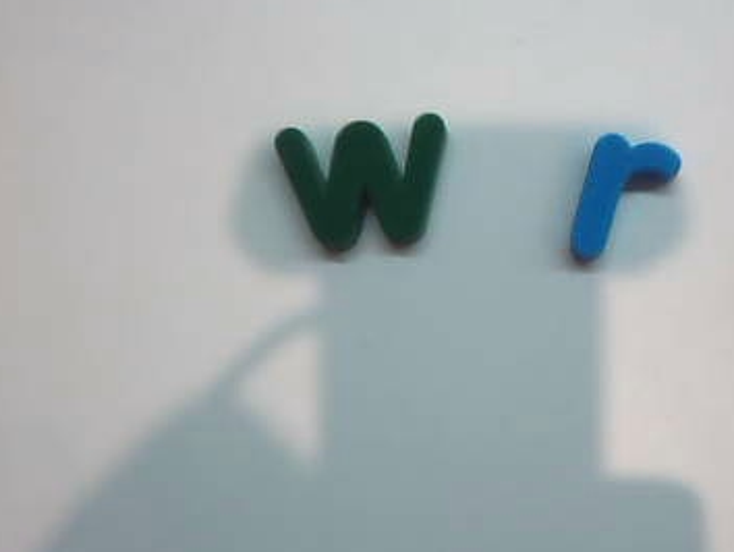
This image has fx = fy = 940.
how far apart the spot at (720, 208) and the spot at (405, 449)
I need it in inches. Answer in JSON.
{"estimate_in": 3.0}
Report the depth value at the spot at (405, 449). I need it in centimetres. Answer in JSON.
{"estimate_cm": 18.0}
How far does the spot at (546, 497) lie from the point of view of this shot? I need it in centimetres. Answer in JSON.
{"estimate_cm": 17.5}
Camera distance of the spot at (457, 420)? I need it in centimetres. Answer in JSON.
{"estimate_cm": 17.9}
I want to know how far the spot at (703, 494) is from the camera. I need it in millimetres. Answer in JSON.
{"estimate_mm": 169}
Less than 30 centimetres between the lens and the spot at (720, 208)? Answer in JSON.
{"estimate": true}
